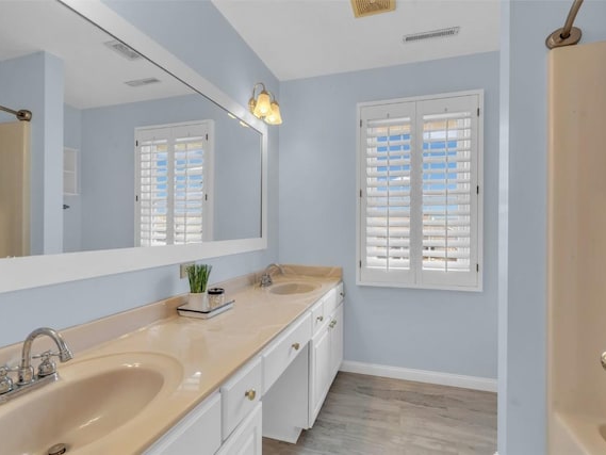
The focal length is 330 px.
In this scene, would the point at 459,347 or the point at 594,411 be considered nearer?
the point at 594,411

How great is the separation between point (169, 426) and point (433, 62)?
2.88m

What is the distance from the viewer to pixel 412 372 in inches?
104

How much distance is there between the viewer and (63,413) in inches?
35.6

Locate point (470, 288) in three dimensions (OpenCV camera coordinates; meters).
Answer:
(1.27, 0.46, 2.48)

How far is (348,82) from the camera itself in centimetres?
279

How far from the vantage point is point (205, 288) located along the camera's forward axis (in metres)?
1.62

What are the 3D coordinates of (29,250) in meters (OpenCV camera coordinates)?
(-0.84, 0.07, 1.02)

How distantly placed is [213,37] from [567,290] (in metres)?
2.12

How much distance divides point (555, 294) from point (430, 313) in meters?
1.62

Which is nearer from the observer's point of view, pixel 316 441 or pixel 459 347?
pixel 316 441

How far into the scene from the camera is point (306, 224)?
2.92 metres

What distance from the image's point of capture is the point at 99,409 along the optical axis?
97 centimetres

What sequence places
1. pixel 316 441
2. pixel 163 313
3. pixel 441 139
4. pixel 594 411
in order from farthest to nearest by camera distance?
pixel 441 139 → pixel 316 441 → pixel 163 313 → pixel 594 411

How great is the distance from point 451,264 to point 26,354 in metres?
2.48

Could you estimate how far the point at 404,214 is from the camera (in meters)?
2.60

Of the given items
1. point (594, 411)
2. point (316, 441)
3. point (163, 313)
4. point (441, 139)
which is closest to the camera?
point (594, 411)

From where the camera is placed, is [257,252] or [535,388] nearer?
[535,388]

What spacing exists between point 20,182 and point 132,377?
2.23ft

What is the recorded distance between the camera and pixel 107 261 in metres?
1.26

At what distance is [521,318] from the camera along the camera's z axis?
115 centimetres

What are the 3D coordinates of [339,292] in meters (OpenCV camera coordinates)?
(0.29, 0.53, 2.66)

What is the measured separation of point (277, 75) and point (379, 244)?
1688 mm
